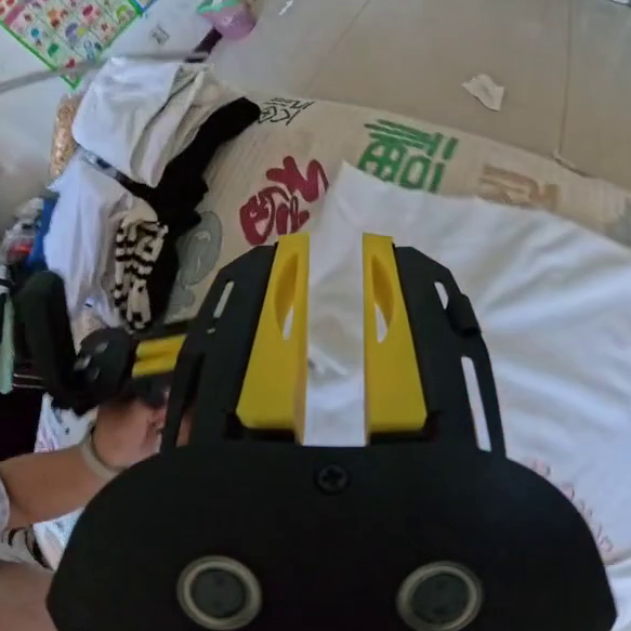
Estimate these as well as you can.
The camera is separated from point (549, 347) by 20 centimetres.
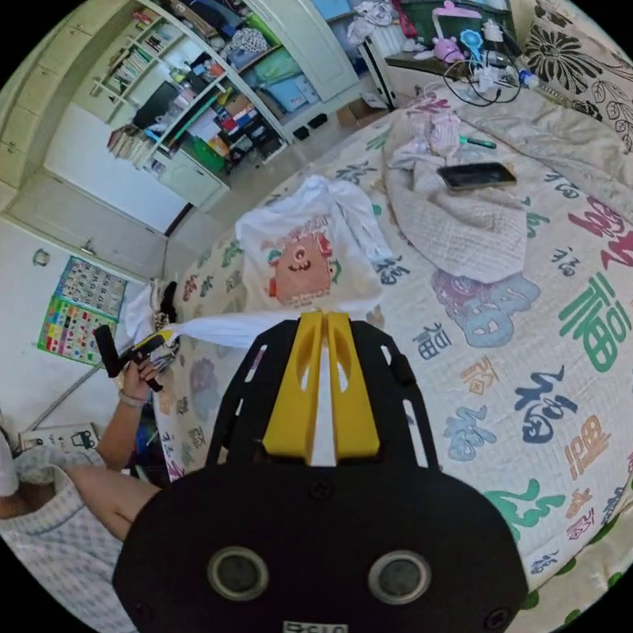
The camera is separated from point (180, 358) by 71 centimetres.
